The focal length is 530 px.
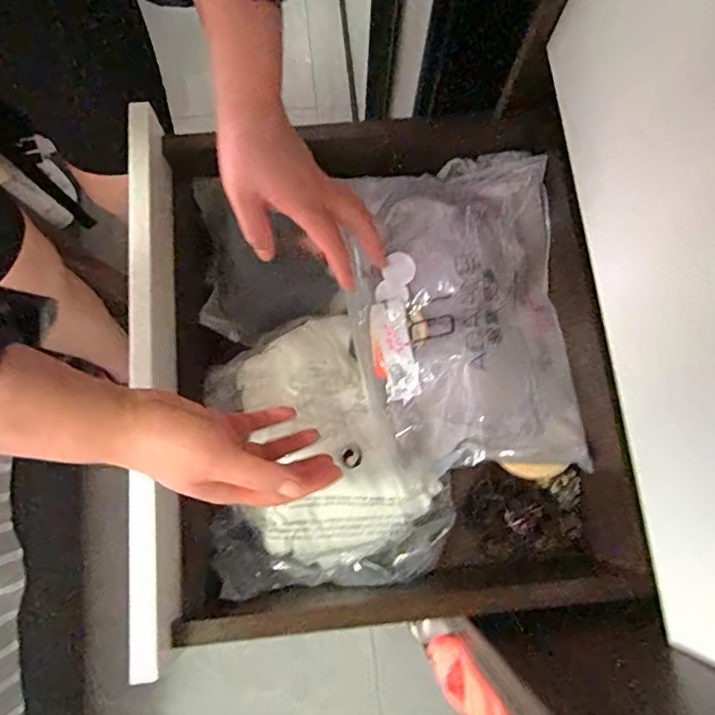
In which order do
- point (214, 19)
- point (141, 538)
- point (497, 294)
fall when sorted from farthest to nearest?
1. point (497, 294)
2. point (141, 538)
3. point (214, 19)

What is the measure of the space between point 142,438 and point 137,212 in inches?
9.27

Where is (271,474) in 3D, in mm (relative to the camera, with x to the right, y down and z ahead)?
(-54, 73, 331)

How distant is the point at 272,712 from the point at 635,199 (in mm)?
1039

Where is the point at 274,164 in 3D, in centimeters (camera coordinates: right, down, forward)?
(-6.1, -14.1, 38.6)

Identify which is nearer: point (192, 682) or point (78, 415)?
point (78, 415)

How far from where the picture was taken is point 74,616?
3.114 ft

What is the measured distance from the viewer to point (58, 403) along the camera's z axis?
0.965 ft

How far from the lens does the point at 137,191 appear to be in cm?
46.1

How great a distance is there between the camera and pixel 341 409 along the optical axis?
20.58 inches

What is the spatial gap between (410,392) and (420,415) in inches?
1.10

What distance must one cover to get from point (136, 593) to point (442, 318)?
0.355m

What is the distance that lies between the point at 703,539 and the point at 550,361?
0.804 ft

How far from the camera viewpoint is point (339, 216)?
42.3cm

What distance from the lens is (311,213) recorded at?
403 millimetres

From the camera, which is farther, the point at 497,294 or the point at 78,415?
the point at 497,294

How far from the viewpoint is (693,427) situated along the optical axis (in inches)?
12.60

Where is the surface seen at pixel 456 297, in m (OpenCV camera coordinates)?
(0.099, -0.060, 0.527)

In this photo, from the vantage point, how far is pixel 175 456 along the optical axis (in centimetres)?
31.1

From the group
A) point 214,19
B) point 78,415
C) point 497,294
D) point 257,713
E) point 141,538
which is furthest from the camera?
point 257,713

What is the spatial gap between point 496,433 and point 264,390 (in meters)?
0.227

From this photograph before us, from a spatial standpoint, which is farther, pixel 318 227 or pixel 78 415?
pixel 318 227

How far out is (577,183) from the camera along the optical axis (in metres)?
0.431
